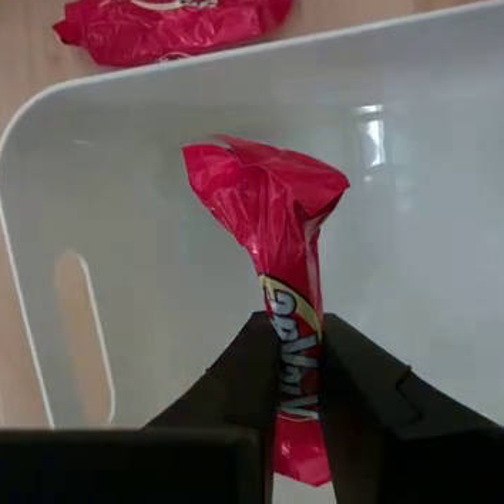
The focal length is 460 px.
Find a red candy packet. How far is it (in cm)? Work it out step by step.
Pixel: (138, 27)
Endpoints: (54, 29), (272, 29)
Apparent size = 272 - 54 = 218 px
Physical size ≈ 8.1 cm
Depth = focal length * physical size / apparent size = 460 * 8.1 / 218 = 17.1 cm
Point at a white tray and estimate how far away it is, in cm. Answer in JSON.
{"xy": [501, 113], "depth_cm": 17.3}
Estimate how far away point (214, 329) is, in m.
0.20
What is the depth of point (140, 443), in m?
0.04
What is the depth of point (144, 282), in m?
0.20
